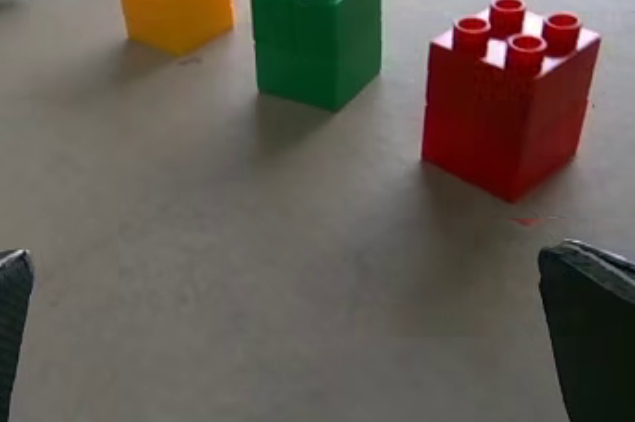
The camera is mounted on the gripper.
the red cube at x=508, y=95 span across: 4.4cm
